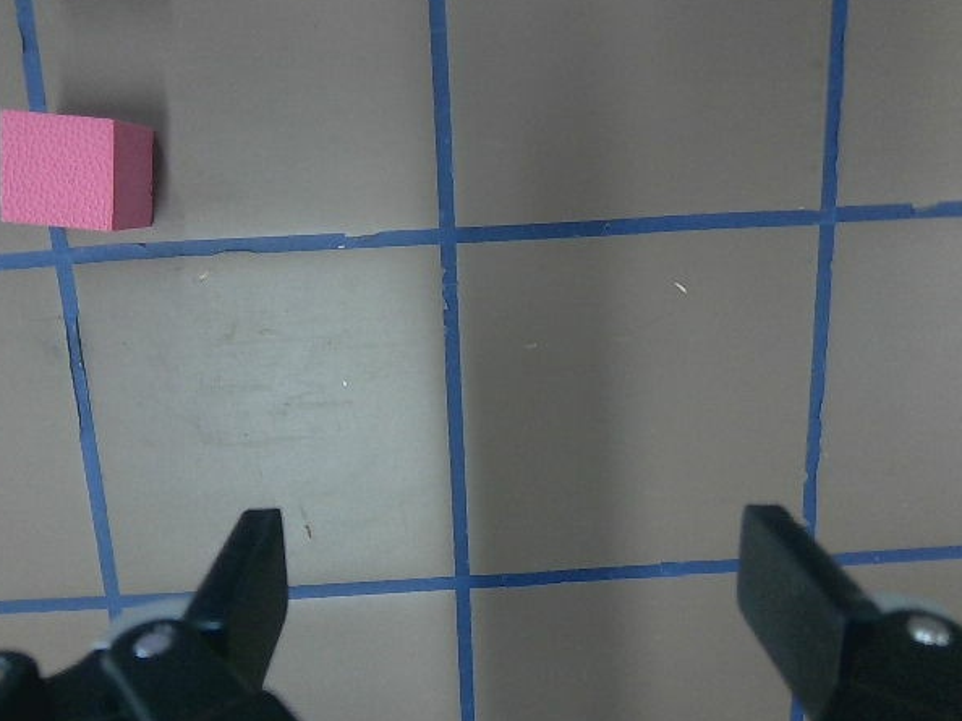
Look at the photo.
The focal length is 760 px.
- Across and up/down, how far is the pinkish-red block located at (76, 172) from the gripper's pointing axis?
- It's 22 cm to the left and 7 cm up in the gripper's frame.
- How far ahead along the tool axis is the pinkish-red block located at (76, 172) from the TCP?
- Roughly 26 cm ahead of the tips.
